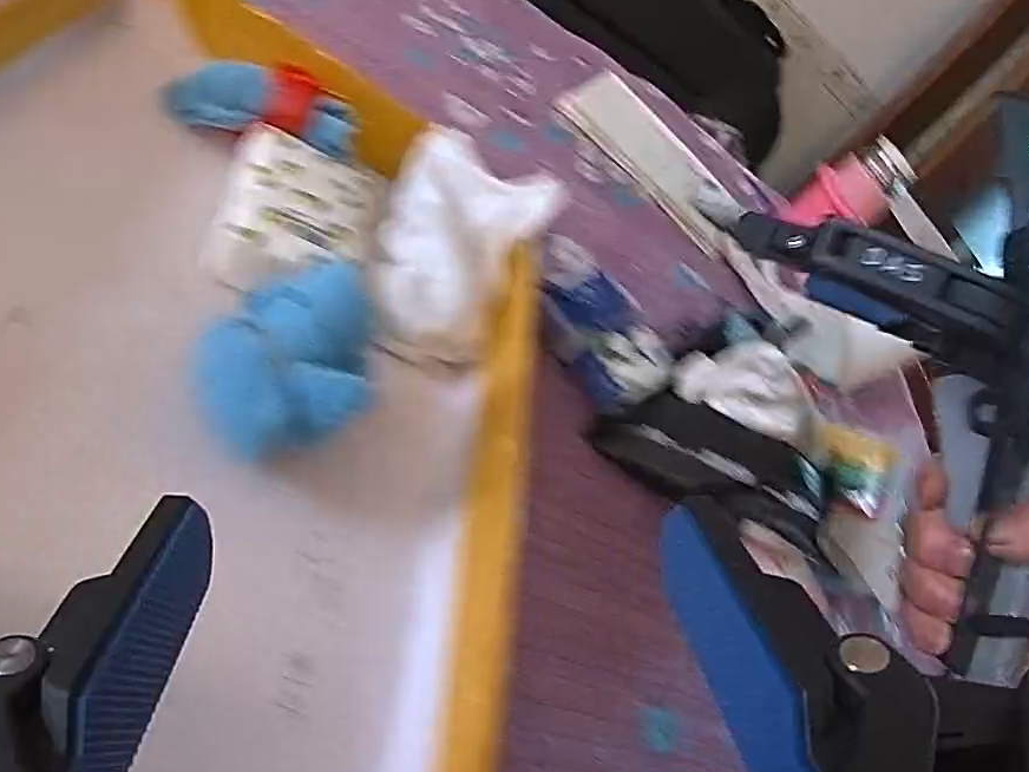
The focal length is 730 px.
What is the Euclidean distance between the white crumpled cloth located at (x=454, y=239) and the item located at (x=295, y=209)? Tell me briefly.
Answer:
Best guess: 0.069 meters.
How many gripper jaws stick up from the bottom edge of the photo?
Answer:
There are two gripper jaws at the bottom edge.
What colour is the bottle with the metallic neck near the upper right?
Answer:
Pink
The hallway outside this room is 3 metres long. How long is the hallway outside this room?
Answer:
3 metres
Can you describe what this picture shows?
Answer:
A blurry view past a gripper's jaws shows a yellow-edged surface with blue and white bundles on it, beside a purple patterned cloth with assorted items and a hand near another gripper-like device.
